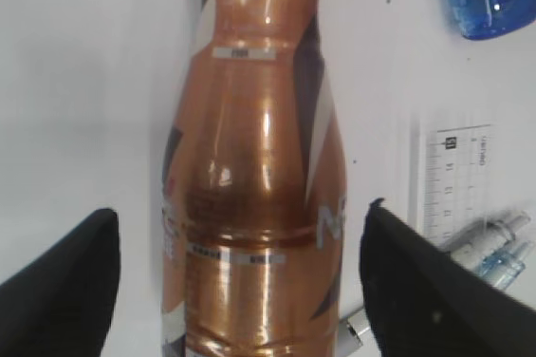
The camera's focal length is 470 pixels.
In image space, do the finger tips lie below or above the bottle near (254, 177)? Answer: below
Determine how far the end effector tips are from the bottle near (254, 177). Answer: 18 mm
